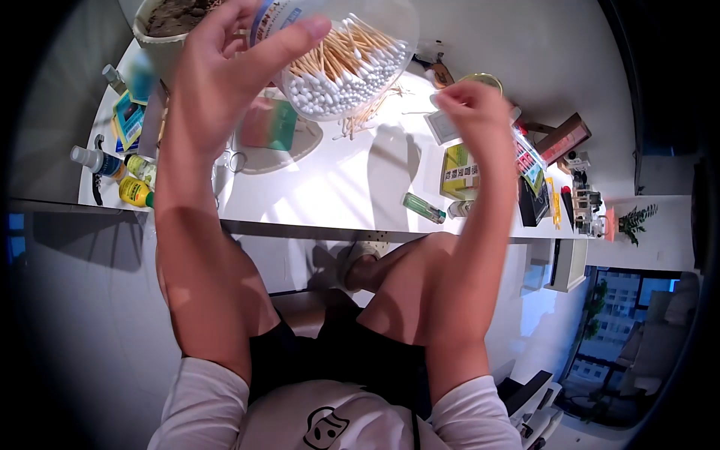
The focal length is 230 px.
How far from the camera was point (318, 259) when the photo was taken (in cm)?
68.2

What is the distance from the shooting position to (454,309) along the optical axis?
22.4cm

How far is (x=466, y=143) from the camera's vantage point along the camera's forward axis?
19.2 centimetres

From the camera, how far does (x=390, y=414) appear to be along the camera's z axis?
18.7 centimetres

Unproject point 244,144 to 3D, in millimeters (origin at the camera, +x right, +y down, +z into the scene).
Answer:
(-154, -97, 271)

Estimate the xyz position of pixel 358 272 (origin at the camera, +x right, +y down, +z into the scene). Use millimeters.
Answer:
(-3, 153, 619)

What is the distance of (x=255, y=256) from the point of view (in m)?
0.608

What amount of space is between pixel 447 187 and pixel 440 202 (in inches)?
1.16

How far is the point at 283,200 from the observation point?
0.296 m

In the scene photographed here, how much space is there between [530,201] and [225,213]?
631mm

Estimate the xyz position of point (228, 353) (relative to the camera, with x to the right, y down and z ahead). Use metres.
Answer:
(-0.121, 0.127, 0.161)

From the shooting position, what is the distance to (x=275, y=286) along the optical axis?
2.040 feet

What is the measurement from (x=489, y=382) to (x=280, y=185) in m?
0.352

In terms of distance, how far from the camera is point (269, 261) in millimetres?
622

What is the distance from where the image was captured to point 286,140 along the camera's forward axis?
291 mm
